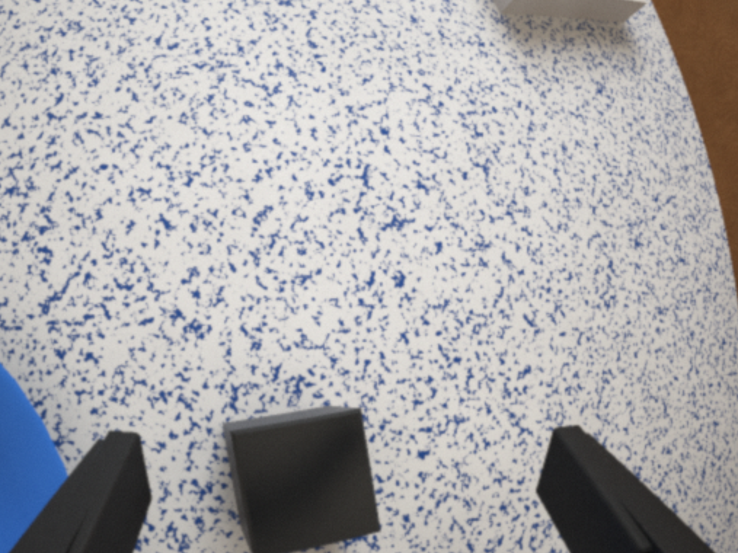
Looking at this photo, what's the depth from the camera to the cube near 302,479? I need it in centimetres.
14.9
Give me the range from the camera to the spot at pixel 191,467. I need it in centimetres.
17.6
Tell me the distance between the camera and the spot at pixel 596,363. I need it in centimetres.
25.1
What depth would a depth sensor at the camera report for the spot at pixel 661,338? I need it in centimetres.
27.3
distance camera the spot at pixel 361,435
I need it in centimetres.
15.8
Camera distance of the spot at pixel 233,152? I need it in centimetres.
20.9
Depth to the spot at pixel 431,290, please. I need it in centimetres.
22.6
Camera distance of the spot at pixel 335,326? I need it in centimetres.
20.8
